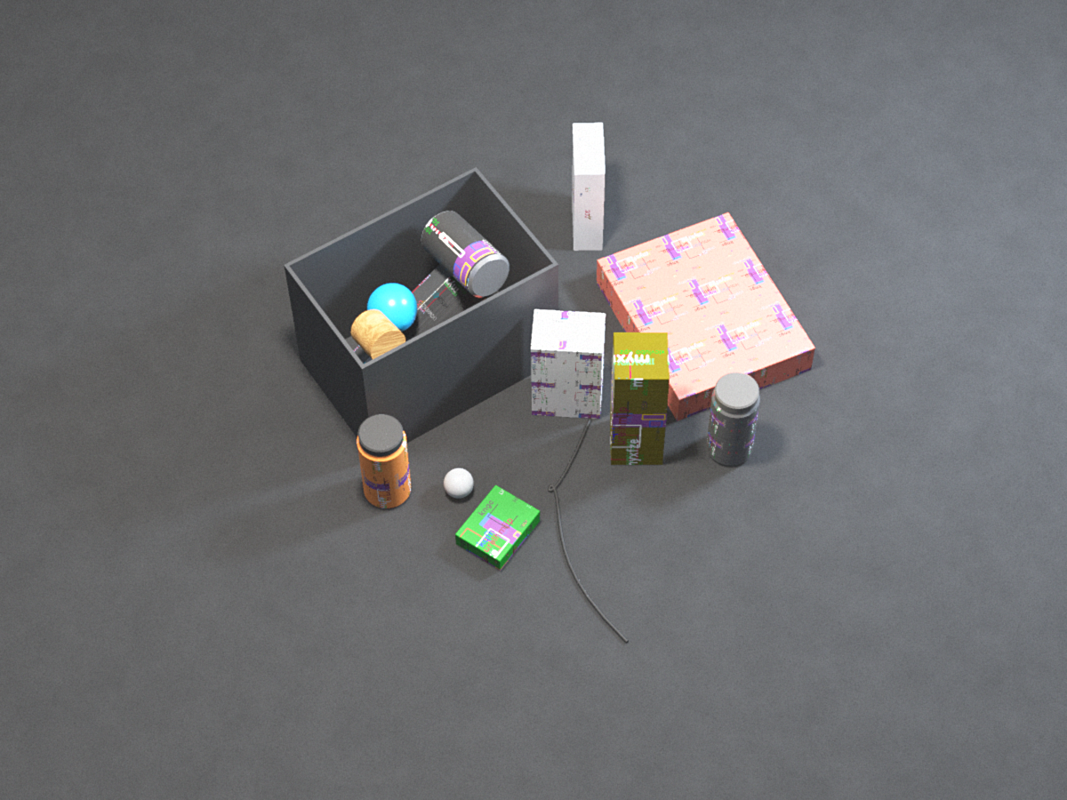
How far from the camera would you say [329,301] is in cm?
288.8

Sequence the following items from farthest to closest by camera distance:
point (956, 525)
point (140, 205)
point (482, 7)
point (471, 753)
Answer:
point (482, 7) → point (140, 205) → point (956, 525) → point (471, 753)

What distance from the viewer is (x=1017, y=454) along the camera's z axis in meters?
2.865

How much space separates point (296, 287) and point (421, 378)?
0.202 meters

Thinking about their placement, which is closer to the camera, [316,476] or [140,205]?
[316,476]

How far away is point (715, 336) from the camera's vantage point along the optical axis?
2912 millimetres

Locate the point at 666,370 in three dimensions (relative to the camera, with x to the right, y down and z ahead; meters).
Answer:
(0.169, -0.038, 2.697)

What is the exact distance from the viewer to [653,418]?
2764 millimetres

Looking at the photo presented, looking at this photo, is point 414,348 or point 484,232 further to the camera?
point 484,232

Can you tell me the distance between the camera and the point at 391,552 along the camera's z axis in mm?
2787

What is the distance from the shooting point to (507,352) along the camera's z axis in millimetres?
2862

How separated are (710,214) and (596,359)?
1.389 feet

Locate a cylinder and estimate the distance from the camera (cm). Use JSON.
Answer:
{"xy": [375, 333], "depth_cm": 273.8}

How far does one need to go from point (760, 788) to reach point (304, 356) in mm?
868

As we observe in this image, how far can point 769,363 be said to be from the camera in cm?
288.6

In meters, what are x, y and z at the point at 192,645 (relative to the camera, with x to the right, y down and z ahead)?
(-0.437, 0.315, 2.713)

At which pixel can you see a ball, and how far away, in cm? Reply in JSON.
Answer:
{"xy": [458, 483], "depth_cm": 280.3}

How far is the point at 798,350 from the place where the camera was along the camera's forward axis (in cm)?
289.8

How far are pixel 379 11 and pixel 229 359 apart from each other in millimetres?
694
